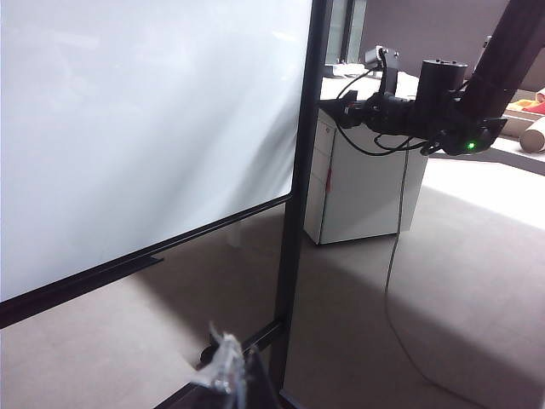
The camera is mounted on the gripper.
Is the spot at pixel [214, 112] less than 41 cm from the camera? no
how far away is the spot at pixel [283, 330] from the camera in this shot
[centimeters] approximately 94.6 cm
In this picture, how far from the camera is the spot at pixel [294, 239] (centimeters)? approximately 82.9 cm
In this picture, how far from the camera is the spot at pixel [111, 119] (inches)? approximately 17.5 in
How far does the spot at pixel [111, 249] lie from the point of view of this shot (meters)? approximately 0.506 m
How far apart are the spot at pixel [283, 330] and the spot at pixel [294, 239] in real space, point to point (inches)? approximately 10.3 in
